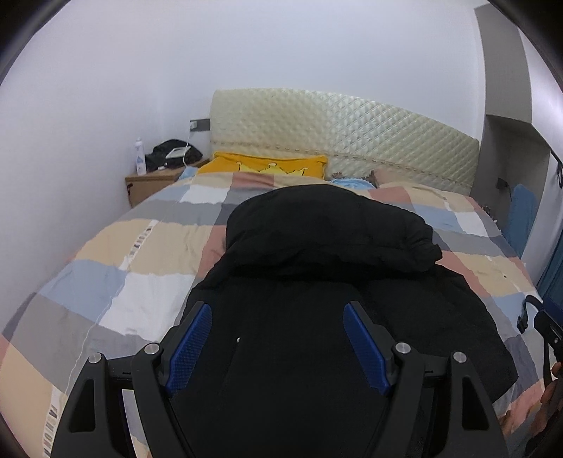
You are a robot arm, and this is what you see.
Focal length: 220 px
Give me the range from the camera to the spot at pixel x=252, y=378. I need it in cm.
21.2 cm.
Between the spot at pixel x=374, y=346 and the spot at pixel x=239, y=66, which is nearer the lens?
The spot at pixel x=374, y=346.
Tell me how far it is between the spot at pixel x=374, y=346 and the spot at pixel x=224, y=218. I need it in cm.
61.3 cm.
